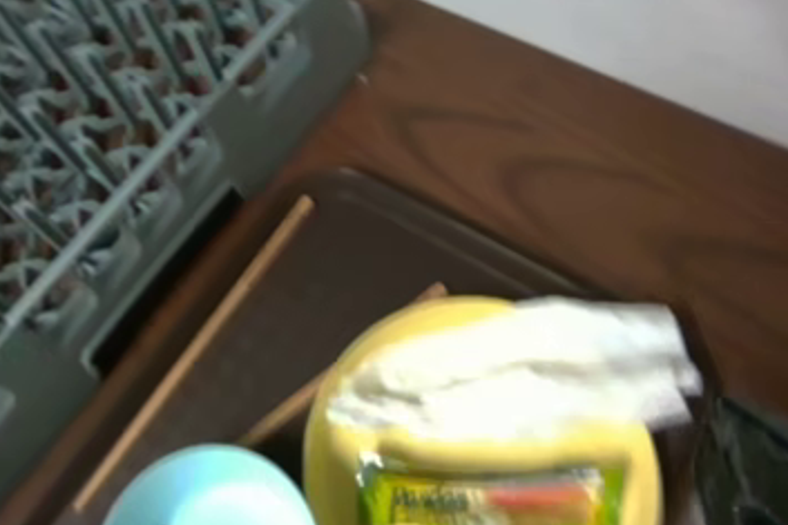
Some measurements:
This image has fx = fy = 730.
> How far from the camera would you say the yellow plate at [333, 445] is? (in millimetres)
~411 millimetres
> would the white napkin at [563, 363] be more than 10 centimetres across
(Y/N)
N
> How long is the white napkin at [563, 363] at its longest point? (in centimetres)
~18.6 centimetres
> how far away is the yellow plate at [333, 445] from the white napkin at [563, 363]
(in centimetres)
~13.6 centimetres
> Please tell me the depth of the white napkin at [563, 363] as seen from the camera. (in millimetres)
~390 millimetres
